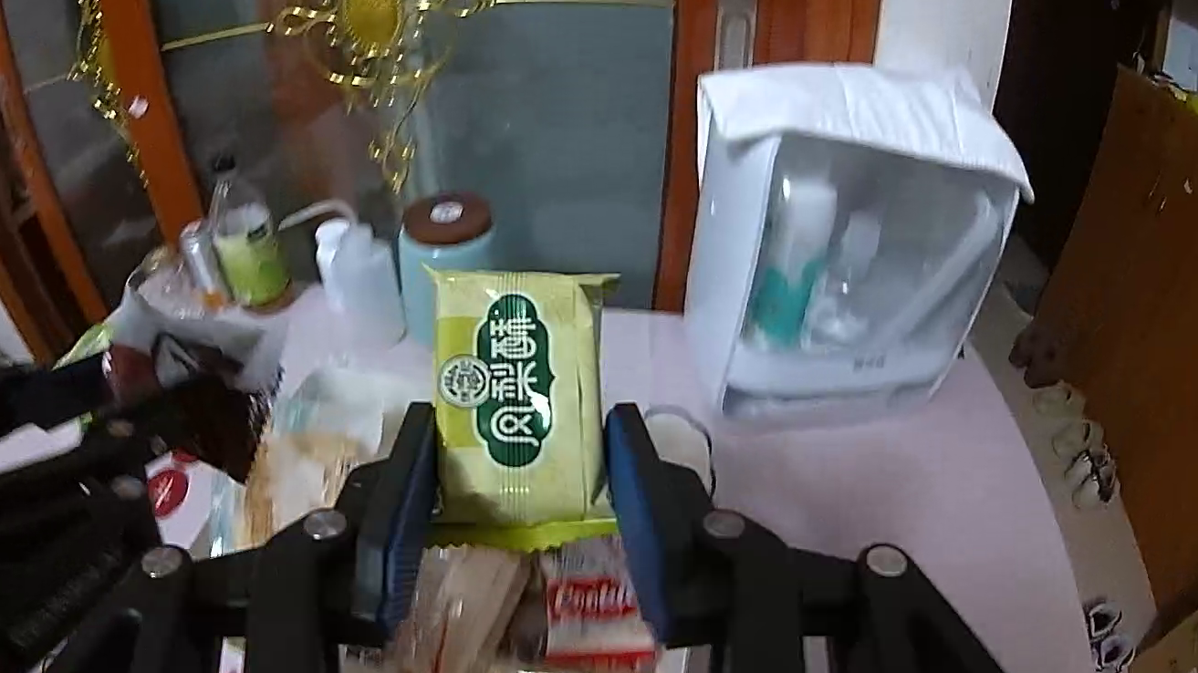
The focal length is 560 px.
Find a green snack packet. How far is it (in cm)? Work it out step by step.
Pixel: (521, 375)
Edges: (517, 530), (521, 272)
Size in the image = sqrt((521 - 517)^2 + (530 - 272)^2) = 258 px
True size ≈ 5.5 cm
Distance from the camera = focal length * true size / size in the image = 560 * 5.5 / 258 = 11.9 cm
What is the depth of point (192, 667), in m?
0.05
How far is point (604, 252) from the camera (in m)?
0.61
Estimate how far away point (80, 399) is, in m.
0.13
